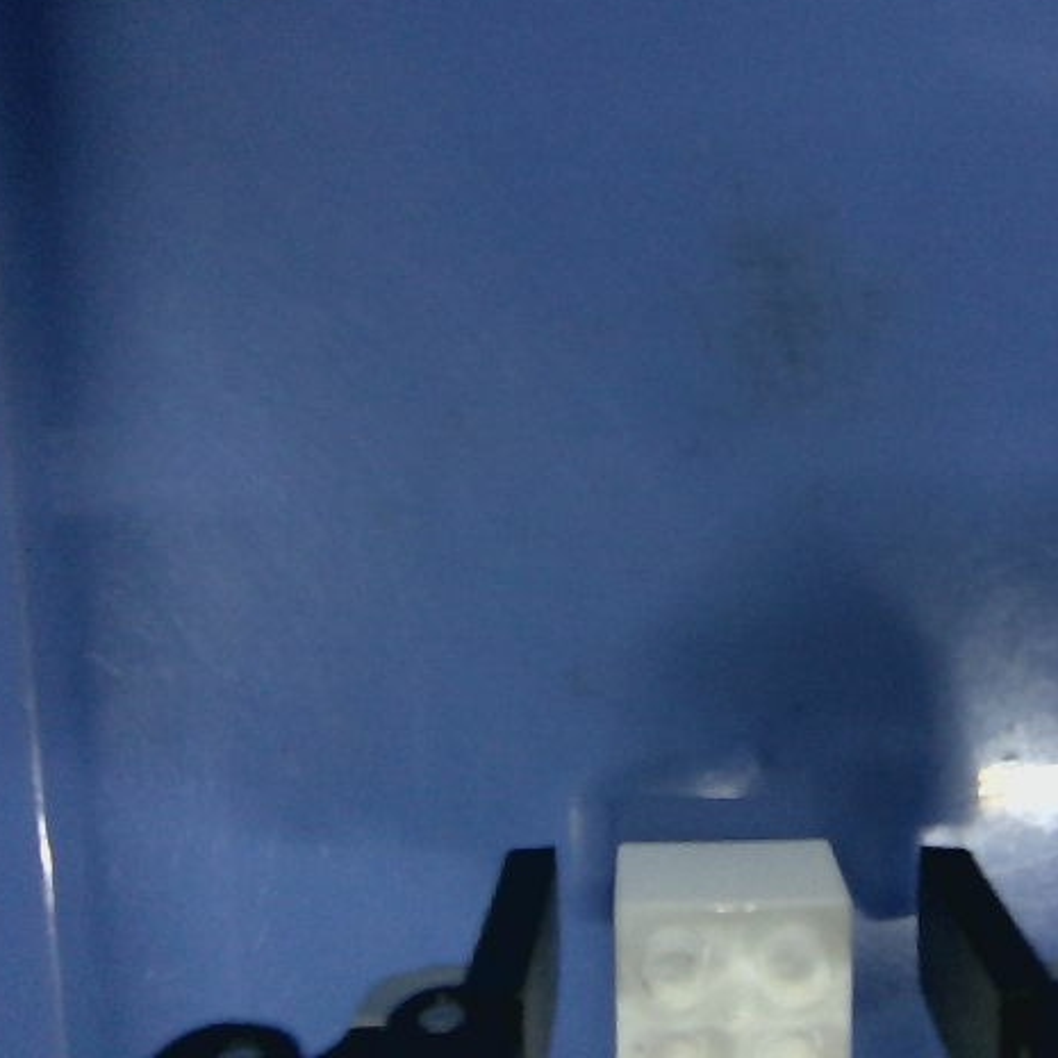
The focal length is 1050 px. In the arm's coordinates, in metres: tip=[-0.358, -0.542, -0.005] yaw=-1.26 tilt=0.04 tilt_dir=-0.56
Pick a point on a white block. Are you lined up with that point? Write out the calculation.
White block: at (733, 931)
Where the gripper would land: (747, 894)
Error right in the picture ≈ -0.004 m
Error up in the picture ≈ 0.002 m
Picture right, in the arm's axes = (cos(yaw), sin(yaw)) = (cos(-1.26), sin(-1.26)) = (0.306, -0.952)
Picture up, in the arm's axes = (-sin(yaw), cos(yaw)) = (0.952, 0.306)
Move = error right · picture right + error up · picture up = -0.004 · (0.306, -0.952) + 0.002 · (0.952, 0.306) = (0.001, 0.004) m
Target = tip + move = (-0.358, -0.542) + (0.001, 0.004) = (-0.357, -0.538) m
Distance to move = √(0.001² + 0.004²) = 0.004 m
Lined up (within 0.02 m)? 0.004 < 0.02, so yes
